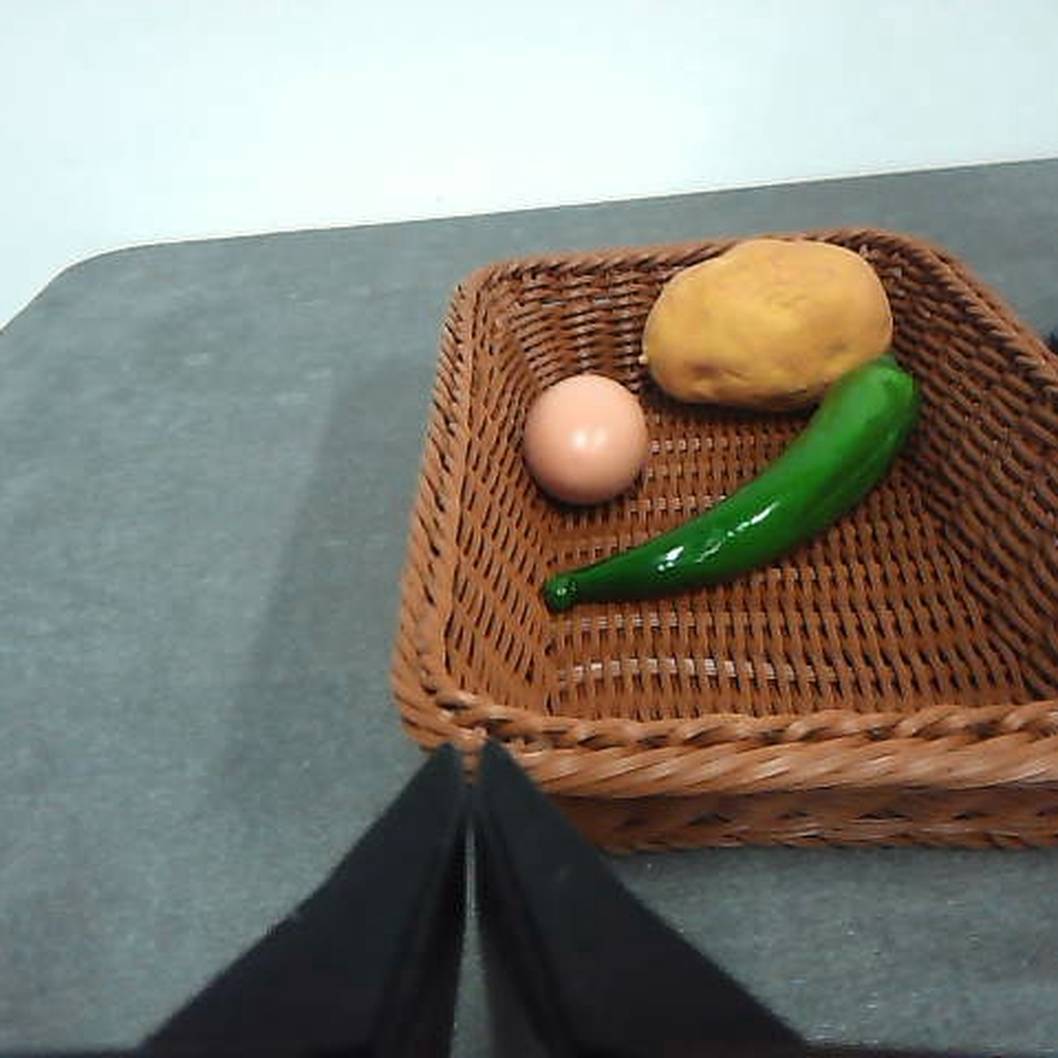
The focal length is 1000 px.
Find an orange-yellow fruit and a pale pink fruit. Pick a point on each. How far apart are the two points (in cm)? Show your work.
Orange-yellow fruit: pixel (768, 325), depth ≈ 36.2 cm
Pale pink fruit: pixel (587, 437), depth ≈ 33.7 cm
Difference across the image ≈ 8.1 cm
Depth difference = 36.2 − 33.7 = 2.5 cm
Straight-line distance = √(difference across the image² + depth difference²) = √(8.1² + 2.5²) = 8.5 cm
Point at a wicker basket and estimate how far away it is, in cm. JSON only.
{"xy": [785, 752], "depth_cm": 19.3}
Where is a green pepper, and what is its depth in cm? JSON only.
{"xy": [752, 503], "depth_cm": 31.2}
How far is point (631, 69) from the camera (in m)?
0.650
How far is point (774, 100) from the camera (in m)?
0.662
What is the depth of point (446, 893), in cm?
9.7
